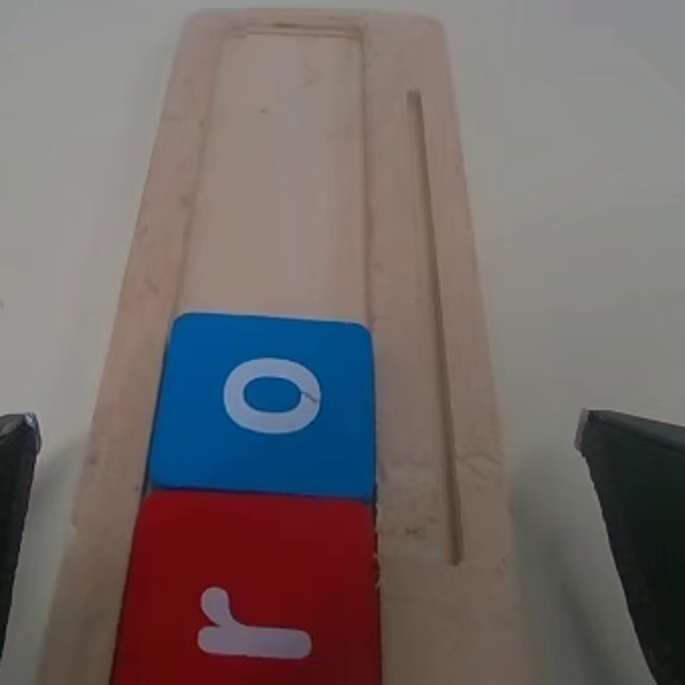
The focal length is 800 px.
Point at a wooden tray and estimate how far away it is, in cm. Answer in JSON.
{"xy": [308, 190], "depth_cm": 15.1}
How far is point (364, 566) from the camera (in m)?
0.10
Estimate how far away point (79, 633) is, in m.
0.10
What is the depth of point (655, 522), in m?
0.08
